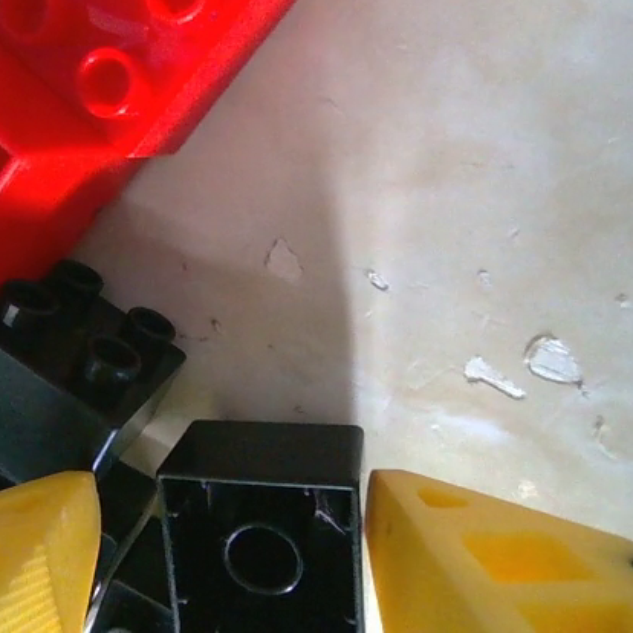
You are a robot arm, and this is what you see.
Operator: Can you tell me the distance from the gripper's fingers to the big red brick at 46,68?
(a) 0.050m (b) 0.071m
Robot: b
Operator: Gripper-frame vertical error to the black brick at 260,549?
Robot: down: 0.012m
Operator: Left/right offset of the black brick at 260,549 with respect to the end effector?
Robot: right: 0.004m
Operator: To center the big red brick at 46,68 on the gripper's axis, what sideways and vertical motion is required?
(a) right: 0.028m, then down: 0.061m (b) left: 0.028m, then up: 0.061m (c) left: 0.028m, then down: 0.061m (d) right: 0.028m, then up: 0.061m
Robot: b
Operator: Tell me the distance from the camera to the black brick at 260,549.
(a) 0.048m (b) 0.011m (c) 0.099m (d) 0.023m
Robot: c
